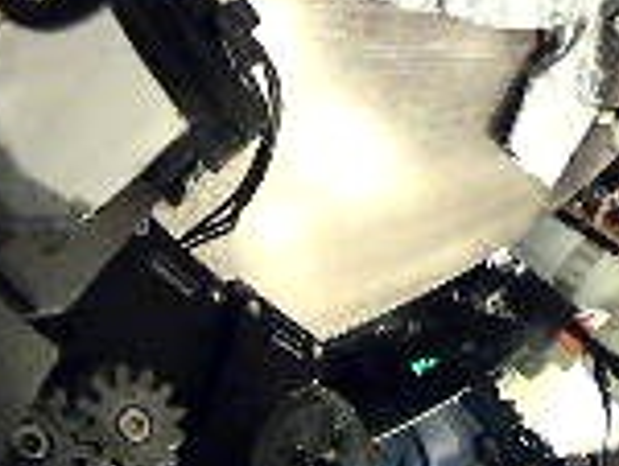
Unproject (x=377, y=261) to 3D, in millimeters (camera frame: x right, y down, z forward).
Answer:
(52, 24, 249)

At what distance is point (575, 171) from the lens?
1.056ft

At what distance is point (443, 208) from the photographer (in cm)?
23.9

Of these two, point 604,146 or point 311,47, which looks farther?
point 604,146

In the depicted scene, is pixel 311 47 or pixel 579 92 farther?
pixel 579 92

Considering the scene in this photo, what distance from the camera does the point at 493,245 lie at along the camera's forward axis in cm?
32.3

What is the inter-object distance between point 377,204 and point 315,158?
6.2 centimetres

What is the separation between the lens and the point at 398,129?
173 millimetres

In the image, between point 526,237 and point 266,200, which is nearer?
point 266,200

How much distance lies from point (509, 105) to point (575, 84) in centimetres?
9.1

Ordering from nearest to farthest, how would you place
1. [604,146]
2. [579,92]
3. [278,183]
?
[278,183] → [579,92] → [604,146]

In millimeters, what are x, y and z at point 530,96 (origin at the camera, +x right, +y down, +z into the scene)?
(164, -88, 181)

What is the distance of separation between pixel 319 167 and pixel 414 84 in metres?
0.072

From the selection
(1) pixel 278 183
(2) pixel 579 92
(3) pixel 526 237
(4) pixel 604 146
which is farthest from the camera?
(3) pixel 526 237

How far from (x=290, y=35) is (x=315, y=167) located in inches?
2.87

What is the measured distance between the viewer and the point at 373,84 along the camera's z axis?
0.484 feet

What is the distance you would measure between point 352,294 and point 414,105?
161 millimetres

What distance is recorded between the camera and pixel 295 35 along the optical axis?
118mm

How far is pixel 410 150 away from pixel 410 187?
3.1 cm

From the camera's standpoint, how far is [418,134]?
0.592 feet

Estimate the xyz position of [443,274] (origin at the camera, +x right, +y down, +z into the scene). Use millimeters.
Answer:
(131, 47, 309)

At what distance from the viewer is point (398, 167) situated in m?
0.192

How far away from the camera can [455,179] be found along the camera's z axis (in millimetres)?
223
